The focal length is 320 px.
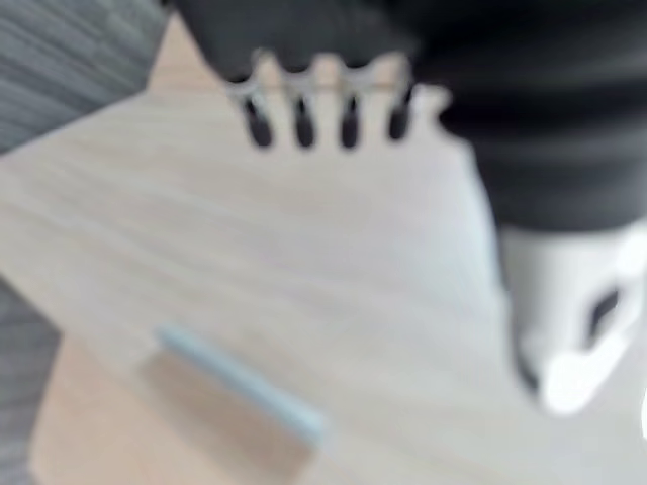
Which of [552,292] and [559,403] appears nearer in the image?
[552,292]

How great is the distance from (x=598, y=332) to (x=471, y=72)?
8.2cm

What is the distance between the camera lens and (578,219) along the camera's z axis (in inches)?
3.00

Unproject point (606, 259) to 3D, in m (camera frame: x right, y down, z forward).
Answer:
(0.065, -0.001, 0.075)

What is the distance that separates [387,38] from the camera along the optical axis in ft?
0.265

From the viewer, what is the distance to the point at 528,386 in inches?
4.42

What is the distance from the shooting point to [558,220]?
73 mm

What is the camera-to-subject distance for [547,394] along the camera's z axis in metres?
0.108

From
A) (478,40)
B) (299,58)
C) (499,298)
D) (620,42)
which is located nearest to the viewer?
(620,42)

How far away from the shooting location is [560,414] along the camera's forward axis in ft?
0.707

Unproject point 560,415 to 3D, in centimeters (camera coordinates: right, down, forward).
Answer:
(15.6, 10.5, 21.6)

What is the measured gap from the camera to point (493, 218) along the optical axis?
0.083 m

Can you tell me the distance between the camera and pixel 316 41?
0.088 metres

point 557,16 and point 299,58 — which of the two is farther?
point 299,58

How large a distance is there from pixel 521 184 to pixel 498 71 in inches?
1.16

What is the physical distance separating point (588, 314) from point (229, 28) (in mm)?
124

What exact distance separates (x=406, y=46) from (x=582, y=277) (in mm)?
72

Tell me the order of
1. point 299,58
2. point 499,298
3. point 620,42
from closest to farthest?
1. point 620,42
2. point 299,58
3. point 499,298

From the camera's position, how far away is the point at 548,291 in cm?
8.4

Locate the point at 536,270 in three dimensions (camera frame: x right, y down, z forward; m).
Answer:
(0.053, 0.002, 0.083)

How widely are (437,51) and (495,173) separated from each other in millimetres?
34

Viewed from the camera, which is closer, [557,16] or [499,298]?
[557,16]

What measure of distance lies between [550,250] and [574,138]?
0.088 ft
